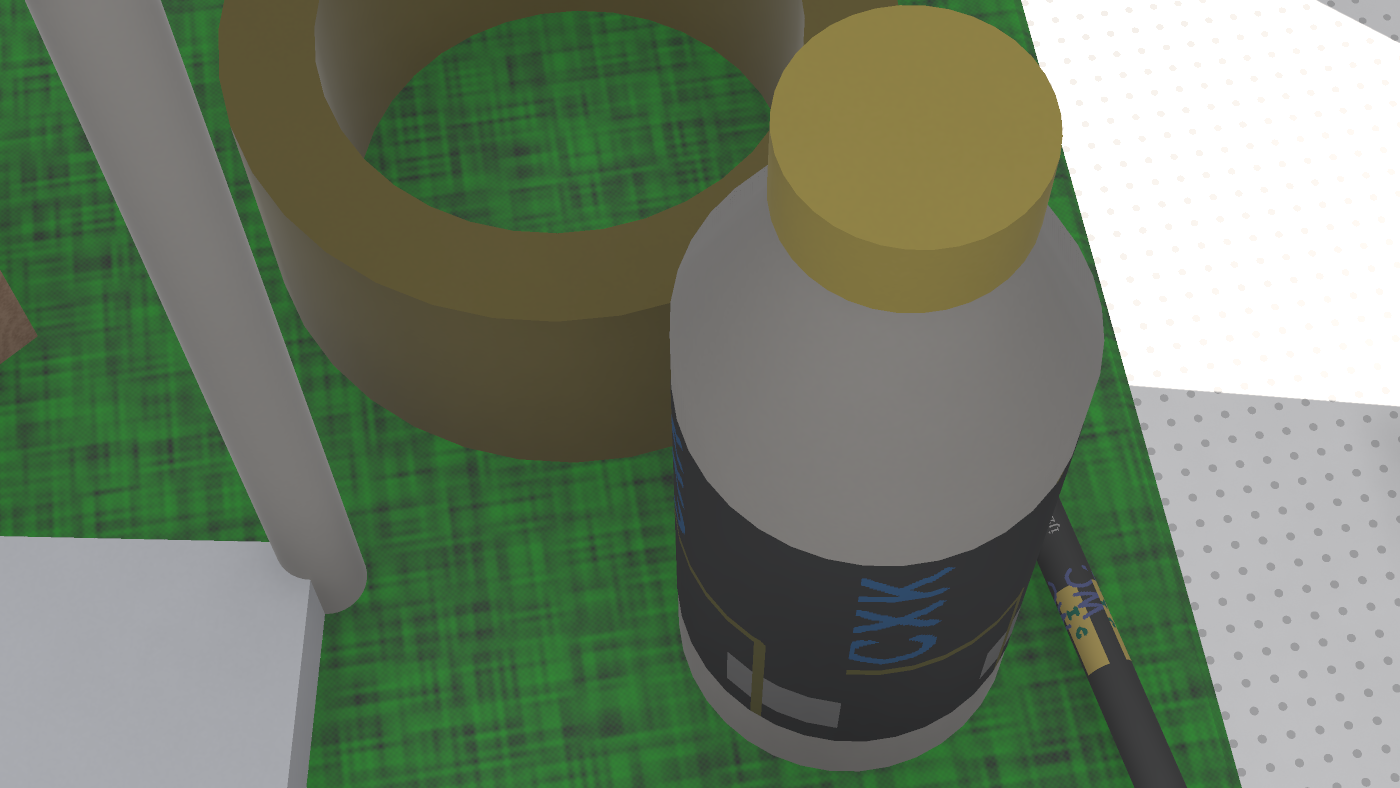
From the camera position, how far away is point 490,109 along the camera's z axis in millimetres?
393

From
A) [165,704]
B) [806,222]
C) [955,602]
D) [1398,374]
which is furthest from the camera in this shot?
[1398,374]

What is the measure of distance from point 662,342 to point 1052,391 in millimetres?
92

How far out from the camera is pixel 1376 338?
1.163 metres

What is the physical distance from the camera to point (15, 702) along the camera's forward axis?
0.328 m

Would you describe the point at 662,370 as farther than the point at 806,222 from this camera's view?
Yes

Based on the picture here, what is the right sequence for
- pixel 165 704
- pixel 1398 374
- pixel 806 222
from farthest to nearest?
pixel 1398 374
pixel 165 704
pixel 806 222

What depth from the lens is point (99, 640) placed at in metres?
0.333

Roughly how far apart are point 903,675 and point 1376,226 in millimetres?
964

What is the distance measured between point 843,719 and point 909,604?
0.146 feet

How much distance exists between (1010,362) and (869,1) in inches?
4.58

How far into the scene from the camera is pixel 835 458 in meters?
0.248

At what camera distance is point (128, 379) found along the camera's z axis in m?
0.369

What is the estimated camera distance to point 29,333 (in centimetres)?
37.0

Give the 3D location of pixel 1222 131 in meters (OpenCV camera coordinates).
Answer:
(0.289, -0.145, 1.222)

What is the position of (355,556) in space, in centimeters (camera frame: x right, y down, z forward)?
(-5.3, 2.5, 34.2)

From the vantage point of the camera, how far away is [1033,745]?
340mm

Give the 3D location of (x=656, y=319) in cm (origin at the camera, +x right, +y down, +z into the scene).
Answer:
(-0.6, -1.1, 32.3)

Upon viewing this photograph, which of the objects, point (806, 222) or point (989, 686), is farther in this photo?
point (989, 686)

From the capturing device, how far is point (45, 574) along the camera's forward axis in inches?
13.29

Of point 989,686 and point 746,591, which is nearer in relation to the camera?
point 746,591

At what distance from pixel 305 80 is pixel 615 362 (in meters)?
0.065
